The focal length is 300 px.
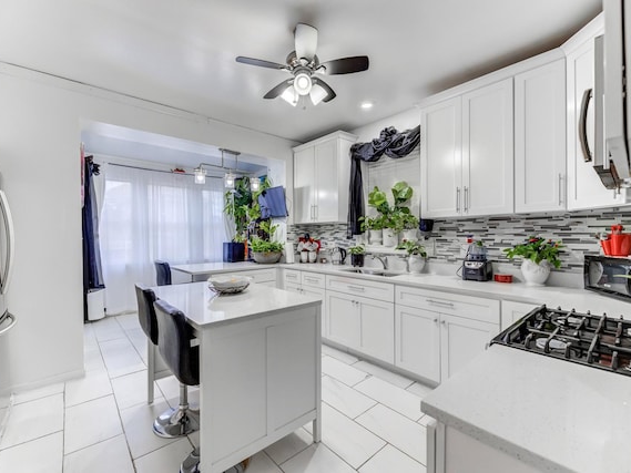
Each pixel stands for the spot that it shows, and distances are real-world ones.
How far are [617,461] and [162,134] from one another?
3776mm

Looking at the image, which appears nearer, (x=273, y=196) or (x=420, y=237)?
(x=420, y=237)

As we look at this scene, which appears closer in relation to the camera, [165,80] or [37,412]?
[37,412]

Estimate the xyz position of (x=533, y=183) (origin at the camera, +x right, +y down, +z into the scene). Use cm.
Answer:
(162, -39, 221)

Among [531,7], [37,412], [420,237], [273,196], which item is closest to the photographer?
[531,7]

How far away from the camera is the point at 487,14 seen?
1.89 m

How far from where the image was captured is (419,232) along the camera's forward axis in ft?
10.5

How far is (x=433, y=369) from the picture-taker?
95.8 inches

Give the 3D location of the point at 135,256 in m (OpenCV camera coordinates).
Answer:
(-2.84, 0.31, 4.84)

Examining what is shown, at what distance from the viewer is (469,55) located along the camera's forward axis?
2.33m

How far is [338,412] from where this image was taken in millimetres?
2181

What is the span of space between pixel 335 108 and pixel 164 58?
167 cm

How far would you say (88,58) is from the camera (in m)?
2.39

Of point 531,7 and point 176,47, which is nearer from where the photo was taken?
point 531,7

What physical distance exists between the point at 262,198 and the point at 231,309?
306 cm

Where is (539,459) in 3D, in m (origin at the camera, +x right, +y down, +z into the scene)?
(0.39, 0.39, 0.52)

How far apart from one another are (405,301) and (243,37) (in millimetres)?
2401

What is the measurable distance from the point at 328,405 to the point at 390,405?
462 mm

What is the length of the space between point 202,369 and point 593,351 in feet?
4.97

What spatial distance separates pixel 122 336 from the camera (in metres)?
3.80

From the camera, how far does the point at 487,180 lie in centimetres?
246

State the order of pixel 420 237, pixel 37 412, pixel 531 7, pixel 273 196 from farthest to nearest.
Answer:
pixel 273 196 → pixel 420 237 → pixel 37 412 → pixel 531 7

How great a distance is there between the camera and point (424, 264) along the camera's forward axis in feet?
10.2
